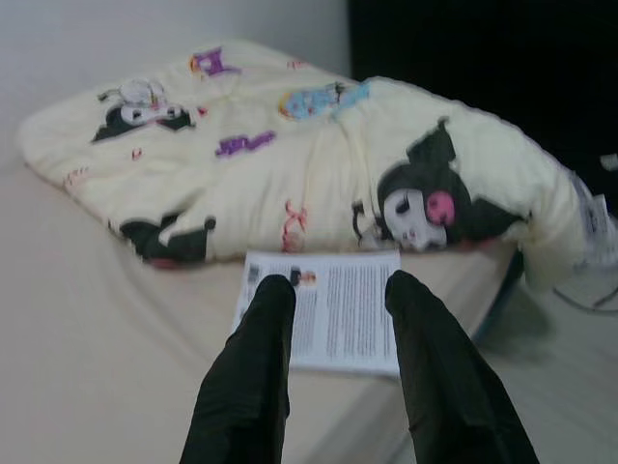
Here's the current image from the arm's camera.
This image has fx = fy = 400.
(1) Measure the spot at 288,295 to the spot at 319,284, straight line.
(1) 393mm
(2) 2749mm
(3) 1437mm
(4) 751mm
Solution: (1)
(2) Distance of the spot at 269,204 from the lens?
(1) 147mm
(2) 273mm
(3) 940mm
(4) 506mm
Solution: (4)
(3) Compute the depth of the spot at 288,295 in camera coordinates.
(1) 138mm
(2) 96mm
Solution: (2)
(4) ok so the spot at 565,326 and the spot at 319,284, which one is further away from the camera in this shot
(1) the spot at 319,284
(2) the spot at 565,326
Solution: (2)
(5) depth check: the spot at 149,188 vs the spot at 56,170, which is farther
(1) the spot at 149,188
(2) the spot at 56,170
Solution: (2)
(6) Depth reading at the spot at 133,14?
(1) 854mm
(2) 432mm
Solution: (1)
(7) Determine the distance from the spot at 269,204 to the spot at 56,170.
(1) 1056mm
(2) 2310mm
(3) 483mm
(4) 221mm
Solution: (3)
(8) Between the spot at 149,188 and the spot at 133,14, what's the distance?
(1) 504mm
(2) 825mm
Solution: (1)
